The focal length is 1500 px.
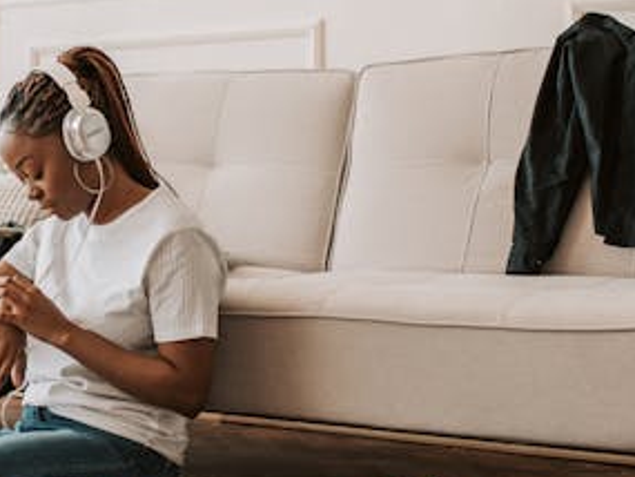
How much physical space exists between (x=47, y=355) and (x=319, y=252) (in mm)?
931

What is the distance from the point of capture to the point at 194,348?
7.06 feet

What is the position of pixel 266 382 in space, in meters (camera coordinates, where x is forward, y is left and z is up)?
(2.45, 0.08, -0.23)

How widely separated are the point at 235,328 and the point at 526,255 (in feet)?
2.08

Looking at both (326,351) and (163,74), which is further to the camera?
(163,74)

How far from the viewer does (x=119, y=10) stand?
160 inches

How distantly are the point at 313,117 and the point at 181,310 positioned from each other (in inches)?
43.1

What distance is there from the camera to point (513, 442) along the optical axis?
89.2 inches

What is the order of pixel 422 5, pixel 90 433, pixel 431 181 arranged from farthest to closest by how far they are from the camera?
pixel 422 5, pixel 431 181, pixel 90 433

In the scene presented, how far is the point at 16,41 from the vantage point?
14.0 feet

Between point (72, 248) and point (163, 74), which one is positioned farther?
point (163, 74)

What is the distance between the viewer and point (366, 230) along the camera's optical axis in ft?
9.83

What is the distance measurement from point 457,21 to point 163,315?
1597 millimetres

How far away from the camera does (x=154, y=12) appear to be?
13.1 feet

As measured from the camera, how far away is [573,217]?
285cm

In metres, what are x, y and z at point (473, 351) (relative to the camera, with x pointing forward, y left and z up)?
(2.28, -0.23, -0.17)

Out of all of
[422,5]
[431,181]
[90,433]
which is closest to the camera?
[90,433]

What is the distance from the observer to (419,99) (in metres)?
3.07

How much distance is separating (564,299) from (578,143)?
61 centimetres

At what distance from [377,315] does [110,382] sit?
45 cm

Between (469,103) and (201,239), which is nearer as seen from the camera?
(201,239)

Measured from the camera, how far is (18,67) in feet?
14.0

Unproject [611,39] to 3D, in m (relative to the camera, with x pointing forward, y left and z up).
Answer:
(2.88, -0.55, 0.37)
